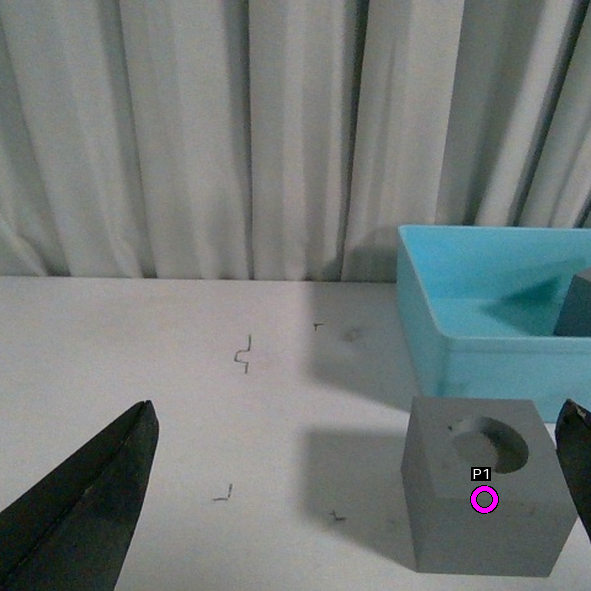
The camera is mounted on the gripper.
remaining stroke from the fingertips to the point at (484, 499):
114 mm.
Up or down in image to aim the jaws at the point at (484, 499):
Down.
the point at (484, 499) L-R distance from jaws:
100 mm to the right.
